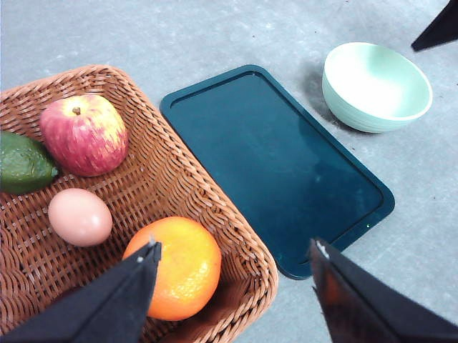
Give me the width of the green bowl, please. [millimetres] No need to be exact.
Roughly 139 mm.
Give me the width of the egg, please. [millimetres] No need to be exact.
Roughly 56 mm.
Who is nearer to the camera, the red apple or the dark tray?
The red apple is closer.
